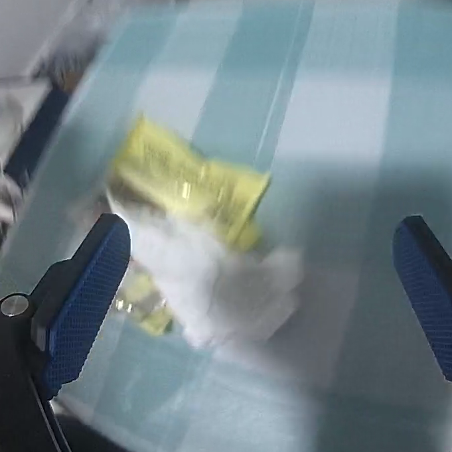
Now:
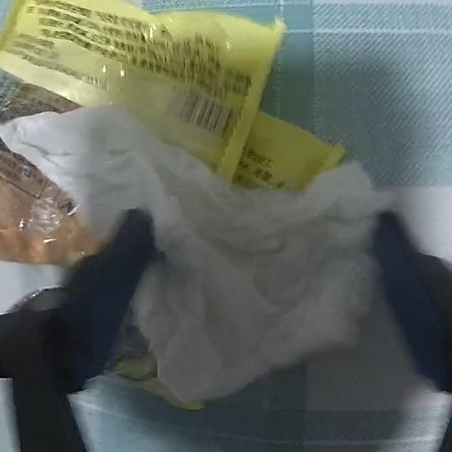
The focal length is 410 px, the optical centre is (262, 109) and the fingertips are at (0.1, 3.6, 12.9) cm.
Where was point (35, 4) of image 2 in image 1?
[142, 143]
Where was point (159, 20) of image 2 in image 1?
[206, 164]
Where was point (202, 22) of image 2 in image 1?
[227, 170]
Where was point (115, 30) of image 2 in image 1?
[183, 166]
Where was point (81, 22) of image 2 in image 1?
[167, 159]
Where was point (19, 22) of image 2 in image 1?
[131, 148]
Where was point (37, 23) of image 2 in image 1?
[142, 153]
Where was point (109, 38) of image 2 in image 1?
[180, 170]
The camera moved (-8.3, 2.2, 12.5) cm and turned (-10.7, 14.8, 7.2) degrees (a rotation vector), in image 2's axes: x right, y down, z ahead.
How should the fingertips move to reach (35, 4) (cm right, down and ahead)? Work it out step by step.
In image 1: (142, 143)
Lens distortion: too large to triangulate
Depth by eye: about 14.5 cm
Right of the camera: about -9.3 cm
Down from the camera: about -4.3 cm
Offset = (right, down, depth) - fingertips = (-9.3, -4.3, 14.5) - (0.1, 3.6, 12.9) = (-9.4, -7.9, 1.6) cm
Is that point where the fingertips would close? no
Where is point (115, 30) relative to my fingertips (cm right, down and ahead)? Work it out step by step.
In image 1: (183, 166)
Lens distortion: too large to triangulate
Depth by eye: about 13.6 cm
Right of the camera: about -5.2 cm
Down from the camera: about -2.8 cm
Offset = (right, down, depth) - fingertips = (-5.2, -2.8, 13.6) - (0.1, 3.6, 12.9) = (-5.3, -6.4, 0.7) cm
Is that point where the fingertips would close? no
